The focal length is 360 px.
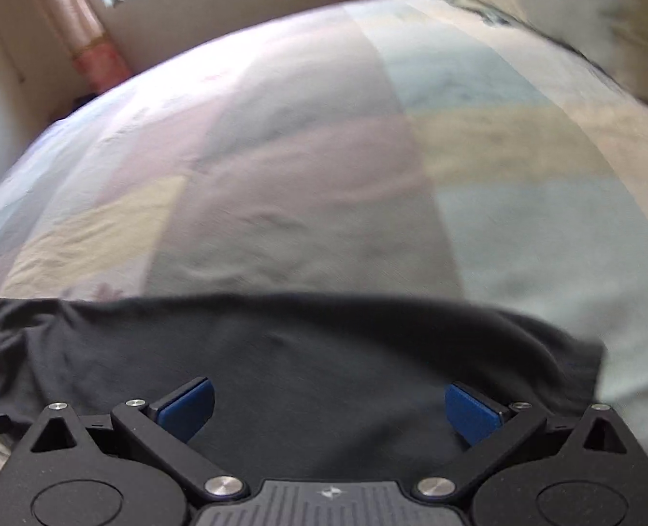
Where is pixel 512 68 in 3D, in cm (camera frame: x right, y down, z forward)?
(24.6, -26.8, 38.2)

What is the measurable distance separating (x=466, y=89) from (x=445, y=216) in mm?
219

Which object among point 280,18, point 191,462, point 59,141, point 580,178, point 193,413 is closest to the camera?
point 191,462

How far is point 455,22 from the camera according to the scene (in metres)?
0.591

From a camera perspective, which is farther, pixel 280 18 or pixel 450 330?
pixel 280 18

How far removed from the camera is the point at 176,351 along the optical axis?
0.723 ft

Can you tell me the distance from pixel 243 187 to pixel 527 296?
249 mm

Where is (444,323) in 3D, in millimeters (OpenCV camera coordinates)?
(59, 29, 168)

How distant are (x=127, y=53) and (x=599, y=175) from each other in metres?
2.632

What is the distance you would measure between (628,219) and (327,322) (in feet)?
0.769

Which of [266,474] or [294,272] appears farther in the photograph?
[294,272]

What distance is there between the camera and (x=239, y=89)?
52.7 cm

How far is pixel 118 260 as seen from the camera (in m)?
0.311

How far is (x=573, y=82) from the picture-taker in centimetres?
33.5

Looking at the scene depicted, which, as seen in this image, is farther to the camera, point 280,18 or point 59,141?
point 280,18

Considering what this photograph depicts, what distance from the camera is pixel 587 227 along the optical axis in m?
0.202

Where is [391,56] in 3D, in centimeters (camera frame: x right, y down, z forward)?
(9.8, -31.7, 47.7)

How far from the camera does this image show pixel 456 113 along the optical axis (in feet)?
1.061

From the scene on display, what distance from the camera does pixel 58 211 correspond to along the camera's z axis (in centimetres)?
45.6

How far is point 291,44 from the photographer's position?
0.678 m

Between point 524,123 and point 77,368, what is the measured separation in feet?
1.497

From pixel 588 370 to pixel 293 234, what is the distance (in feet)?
0.680

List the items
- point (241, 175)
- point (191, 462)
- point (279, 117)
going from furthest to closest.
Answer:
point (279, 117)
point (241, 175)
point (191, 462)
